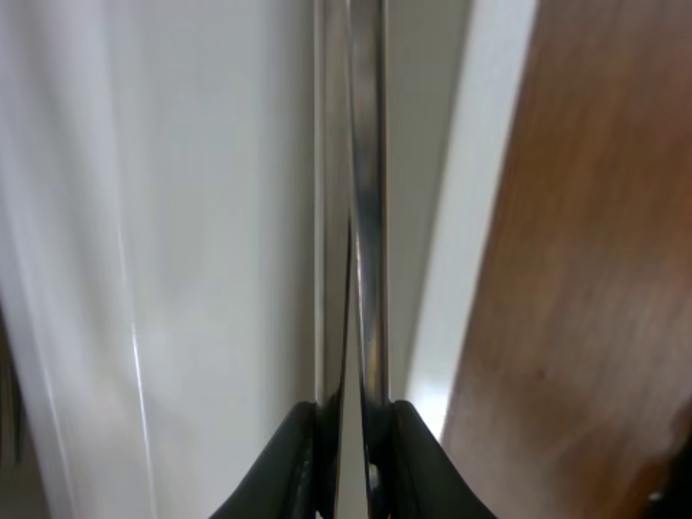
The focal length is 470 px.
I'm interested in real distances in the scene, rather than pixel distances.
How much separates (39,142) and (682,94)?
229mm

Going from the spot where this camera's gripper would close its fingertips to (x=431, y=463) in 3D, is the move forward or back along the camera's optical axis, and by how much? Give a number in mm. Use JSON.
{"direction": "back", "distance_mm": 28}

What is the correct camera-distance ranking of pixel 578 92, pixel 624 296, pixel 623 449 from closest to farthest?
pixel 578 92
pixel 624 296
pixel 623 449

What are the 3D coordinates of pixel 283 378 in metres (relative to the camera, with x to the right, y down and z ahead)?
(-0.024, 0.046, 0.183)

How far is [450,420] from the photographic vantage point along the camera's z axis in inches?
8.93

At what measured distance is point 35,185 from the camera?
0.134 m

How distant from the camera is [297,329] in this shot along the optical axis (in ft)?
0.574

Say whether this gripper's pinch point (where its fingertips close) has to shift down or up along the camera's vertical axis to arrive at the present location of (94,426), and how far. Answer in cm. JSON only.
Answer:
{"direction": "down", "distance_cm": 2.6}

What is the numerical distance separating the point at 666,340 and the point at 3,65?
30.2cm

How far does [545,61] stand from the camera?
163 millimetres

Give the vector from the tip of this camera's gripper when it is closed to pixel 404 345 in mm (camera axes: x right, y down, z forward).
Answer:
(23, 2, 101)

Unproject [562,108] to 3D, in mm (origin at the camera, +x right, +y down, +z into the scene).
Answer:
(81, -56, 172)

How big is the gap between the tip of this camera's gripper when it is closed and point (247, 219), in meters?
0.082

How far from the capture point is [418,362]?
20.4 cm

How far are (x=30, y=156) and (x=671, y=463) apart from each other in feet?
1.243

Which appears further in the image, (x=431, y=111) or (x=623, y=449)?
(x=623, y=449)

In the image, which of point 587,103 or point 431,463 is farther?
point 587,103

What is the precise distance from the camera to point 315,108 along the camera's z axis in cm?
14.3

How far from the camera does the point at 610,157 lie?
18.7 centimetres

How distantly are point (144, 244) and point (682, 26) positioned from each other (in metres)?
0.208

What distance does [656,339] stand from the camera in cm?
24.2

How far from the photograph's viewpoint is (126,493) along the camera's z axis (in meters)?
0.186

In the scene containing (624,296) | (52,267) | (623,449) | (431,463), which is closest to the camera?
(431,463)

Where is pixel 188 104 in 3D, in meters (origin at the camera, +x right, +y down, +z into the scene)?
(-0.046, -0.045, 0.136)

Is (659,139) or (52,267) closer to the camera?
(52,267)

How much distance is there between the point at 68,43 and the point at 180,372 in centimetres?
10.9

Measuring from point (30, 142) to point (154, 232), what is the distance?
0.040m
